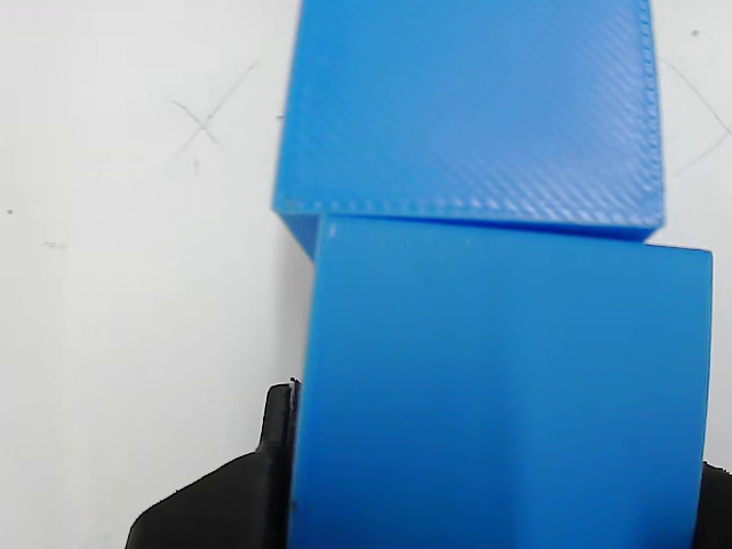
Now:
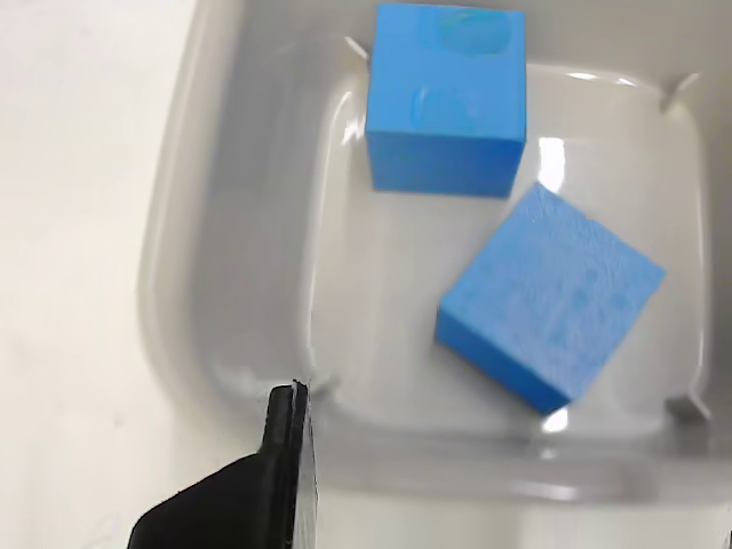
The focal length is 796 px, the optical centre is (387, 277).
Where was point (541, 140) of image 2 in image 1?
out of view
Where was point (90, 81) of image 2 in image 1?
out of view
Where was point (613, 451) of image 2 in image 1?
out of view
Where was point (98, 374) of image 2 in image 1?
out of view
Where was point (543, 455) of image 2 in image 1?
out of view
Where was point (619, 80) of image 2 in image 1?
out of view
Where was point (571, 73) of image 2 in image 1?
out of view
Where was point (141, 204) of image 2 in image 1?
out of view
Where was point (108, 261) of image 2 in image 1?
out of view
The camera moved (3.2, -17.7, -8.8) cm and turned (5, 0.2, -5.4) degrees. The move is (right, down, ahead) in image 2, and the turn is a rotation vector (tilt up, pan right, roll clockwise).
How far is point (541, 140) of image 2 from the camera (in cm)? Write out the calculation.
Match in image 1: out of view, so can't triangulate
Depth: about 28.0 cm
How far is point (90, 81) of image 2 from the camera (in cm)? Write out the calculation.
Match in image 1: out of view, so can't triangulate
Depth: about 29.6 cm
